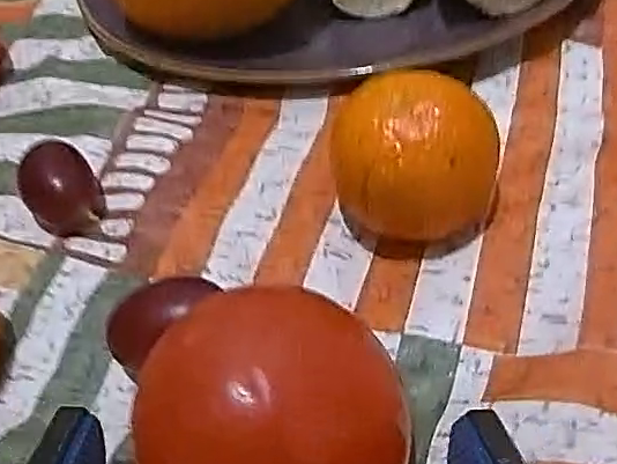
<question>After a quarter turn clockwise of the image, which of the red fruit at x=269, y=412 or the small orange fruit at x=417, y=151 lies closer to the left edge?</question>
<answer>the red fruit</answer>
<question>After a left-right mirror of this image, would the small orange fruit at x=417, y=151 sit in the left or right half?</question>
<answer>left</answer>
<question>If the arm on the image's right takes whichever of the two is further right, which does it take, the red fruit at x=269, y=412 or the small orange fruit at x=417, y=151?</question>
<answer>the small orange fruit</answer>
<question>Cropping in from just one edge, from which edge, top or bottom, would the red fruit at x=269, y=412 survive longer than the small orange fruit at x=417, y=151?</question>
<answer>top</answer>
